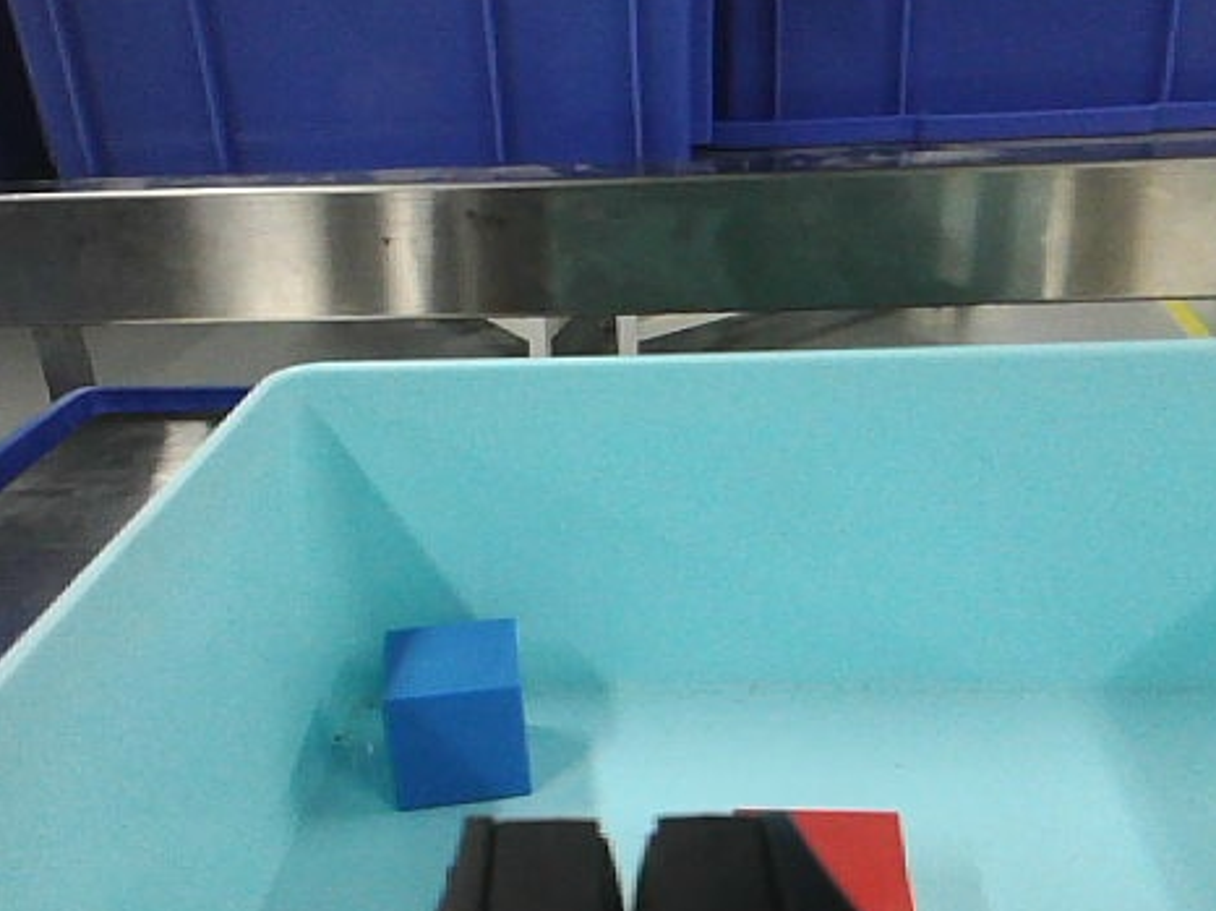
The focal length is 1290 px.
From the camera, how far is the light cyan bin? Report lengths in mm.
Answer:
238
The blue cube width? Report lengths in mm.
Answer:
34
